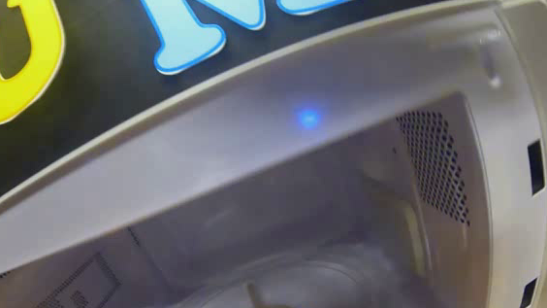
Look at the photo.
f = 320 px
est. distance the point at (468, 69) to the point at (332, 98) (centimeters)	5.7
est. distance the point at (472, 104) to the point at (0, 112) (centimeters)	61.4
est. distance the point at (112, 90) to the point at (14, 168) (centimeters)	24.6
